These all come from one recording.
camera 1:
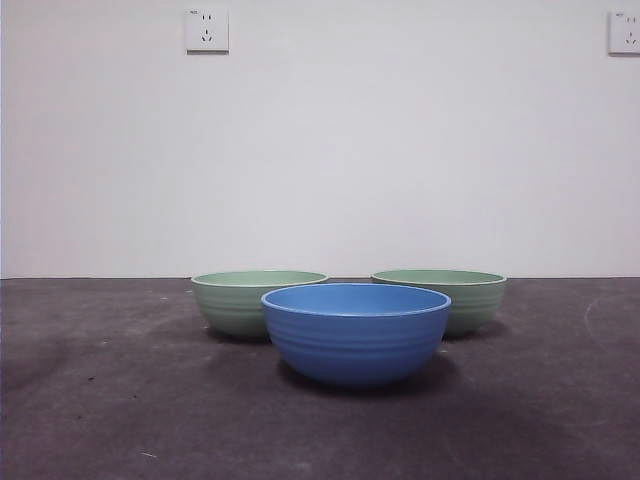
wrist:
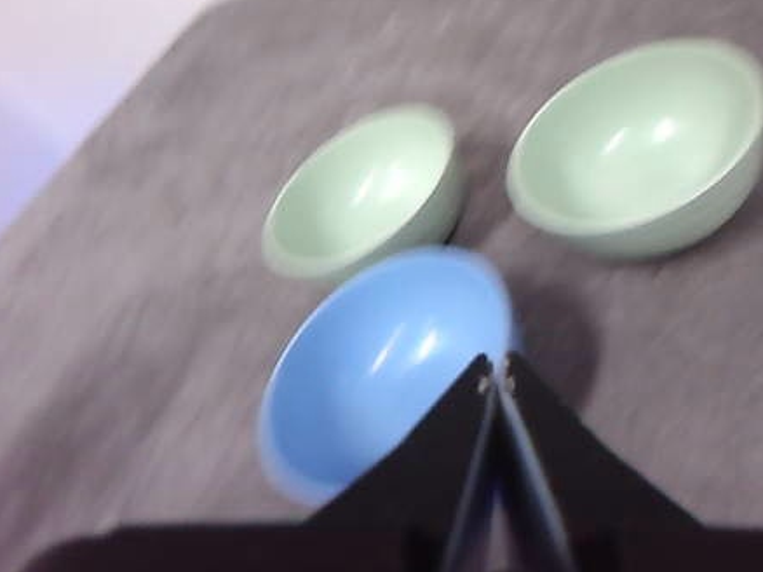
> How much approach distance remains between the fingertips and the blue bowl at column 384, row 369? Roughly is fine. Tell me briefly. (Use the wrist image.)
26 cm.
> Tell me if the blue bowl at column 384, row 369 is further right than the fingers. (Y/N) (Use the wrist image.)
N
